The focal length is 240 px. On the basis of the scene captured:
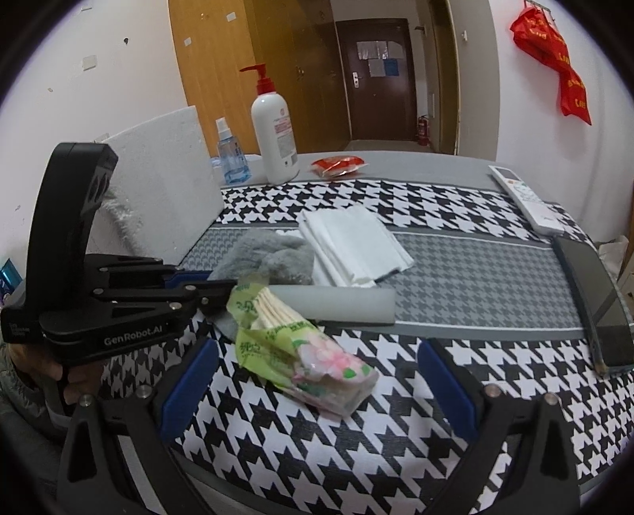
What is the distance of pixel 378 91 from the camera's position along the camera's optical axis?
276.3 cm

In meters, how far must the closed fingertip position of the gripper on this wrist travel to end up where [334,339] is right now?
0.025

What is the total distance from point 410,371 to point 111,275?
207 millimetres

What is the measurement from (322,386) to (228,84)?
5.327 feet

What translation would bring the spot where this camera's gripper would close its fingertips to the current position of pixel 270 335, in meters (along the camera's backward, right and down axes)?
(0.013, -0.024, -0.004)

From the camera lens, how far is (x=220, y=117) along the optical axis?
125.3 centimetres

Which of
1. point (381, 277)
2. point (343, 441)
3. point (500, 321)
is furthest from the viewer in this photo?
point (381, 277)

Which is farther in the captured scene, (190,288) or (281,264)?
(281,264)

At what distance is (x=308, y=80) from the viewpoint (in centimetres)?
167.4

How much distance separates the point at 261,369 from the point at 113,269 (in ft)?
0.425

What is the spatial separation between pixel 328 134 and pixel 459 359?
8.879 ft

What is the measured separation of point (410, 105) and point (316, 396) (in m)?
3.872

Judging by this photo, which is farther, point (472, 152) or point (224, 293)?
point (472, 152)

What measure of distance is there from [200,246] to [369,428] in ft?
0.837

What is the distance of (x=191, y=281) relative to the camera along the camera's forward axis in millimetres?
151

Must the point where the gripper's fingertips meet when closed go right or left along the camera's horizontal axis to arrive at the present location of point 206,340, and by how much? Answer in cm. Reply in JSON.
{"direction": "left", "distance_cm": 5.2}

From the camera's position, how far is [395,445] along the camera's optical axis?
0.095 meters

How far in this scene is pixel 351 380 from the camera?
0.100m

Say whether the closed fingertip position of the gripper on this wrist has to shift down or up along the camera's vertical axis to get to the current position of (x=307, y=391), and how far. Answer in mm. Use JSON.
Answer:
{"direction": "down", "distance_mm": 22}

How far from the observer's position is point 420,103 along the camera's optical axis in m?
2.687

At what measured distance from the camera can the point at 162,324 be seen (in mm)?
107

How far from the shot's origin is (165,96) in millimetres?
1012

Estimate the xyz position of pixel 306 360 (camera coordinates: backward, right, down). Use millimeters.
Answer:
(-102, -5, 40)

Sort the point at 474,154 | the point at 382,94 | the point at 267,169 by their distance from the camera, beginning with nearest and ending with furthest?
the point at 267,169
the point at 474,154
the point at 382,94

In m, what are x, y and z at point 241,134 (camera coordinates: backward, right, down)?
(-1.319, -0.479, -0.863)

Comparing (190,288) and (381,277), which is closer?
(190,288)

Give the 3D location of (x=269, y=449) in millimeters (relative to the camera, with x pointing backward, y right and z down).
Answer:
(-102, -25, 96)
